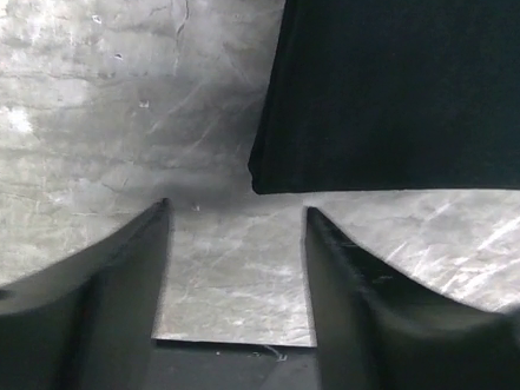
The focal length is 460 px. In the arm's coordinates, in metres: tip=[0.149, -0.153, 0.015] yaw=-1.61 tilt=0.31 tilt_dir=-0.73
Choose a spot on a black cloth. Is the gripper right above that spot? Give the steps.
Black cloth: pixel (456, 47)
Where the gripper would land: (231, 194)
Error right in the picture ≈ 0.065 m
Error up in the picture ≈ 0.051 m
Picture right, in the arm's axes = (cos(yaw), sin(yaw)) = (cos(-1.61), sin(-1.61)) = (-0.039, -0.999)
Picture up, in the arm's axes = (-sin(yaw), cos(yaw)) = (0.999, -0.039)
Move = error right × picture right + error up × picture up = 0.065 × (-0.039, -0.999) + 0.051 × (0.999, -0.039) = (0.048, -0.067) m
Goal = tip + move = (0.149, -0.153) + (0.048, -0.067) = (0.197, -0.220) m
Distance to move = √(0.048² + (-0.067)²) = 0.082 m
Lined up (within 0.02 m)? 0.082 ≥ 0.02, so no
